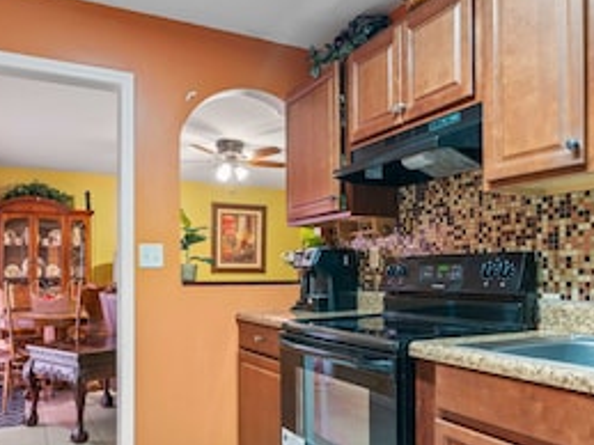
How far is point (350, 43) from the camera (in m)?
2.494
